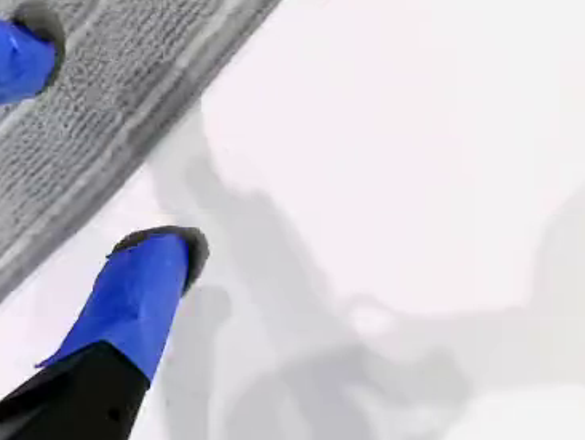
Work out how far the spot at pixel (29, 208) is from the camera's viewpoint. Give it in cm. 19.5 cm from the camera.
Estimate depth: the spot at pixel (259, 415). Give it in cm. About 18.8 cm.
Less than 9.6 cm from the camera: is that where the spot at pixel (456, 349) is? no
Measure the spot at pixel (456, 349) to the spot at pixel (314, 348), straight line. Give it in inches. It's about 1.3 in.
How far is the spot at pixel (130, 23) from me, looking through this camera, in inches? Its depth is about 6.9 in.
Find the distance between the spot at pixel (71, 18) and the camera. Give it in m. That's 0.179 m.
